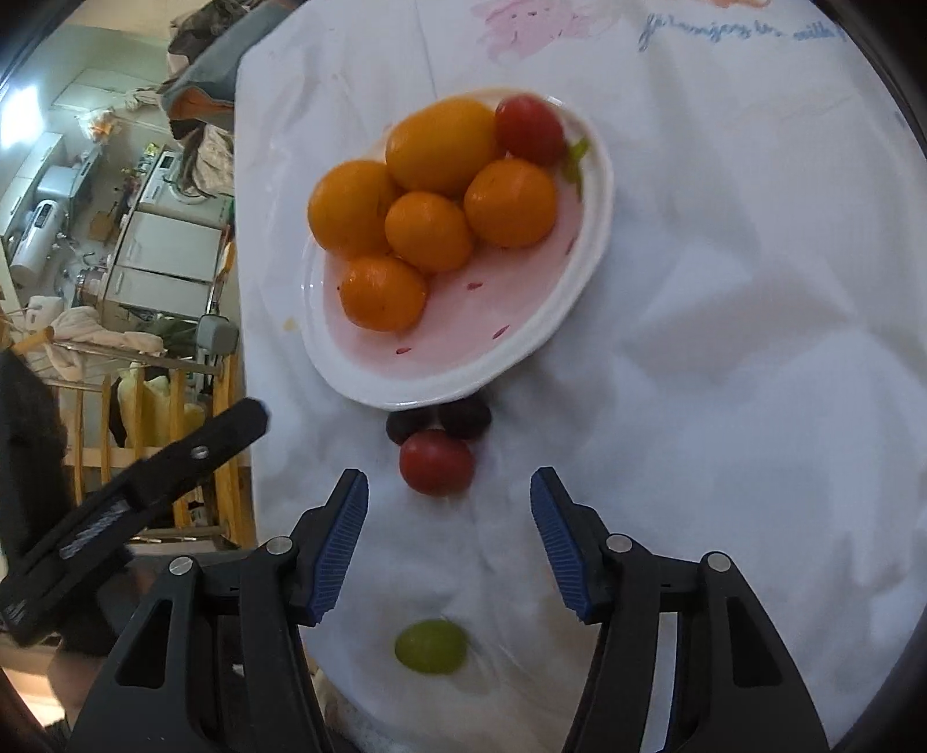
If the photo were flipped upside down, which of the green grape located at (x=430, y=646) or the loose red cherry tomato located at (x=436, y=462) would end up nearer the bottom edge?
The loose red cherry tomato

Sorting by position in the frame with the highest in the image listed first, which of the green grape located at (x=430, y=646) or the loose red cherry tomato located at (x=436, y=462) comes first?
The loose red cherry tomato

